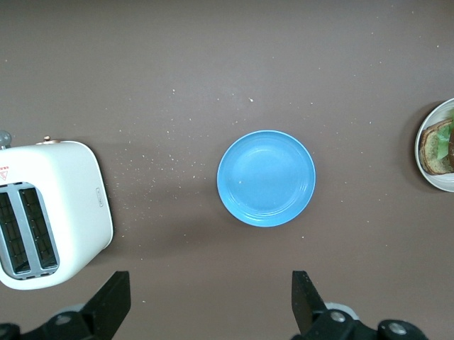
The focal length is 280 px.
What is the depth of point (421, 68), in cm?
55.1
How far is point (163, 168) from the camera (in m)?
0.56
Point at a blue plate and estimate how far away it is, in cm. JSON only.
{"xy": [267, 169], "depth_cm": 56.6}
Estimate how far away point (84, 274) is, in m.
0.59
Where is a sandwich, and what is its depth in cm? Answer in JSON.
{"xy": [437, 138], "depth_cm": 53.9}
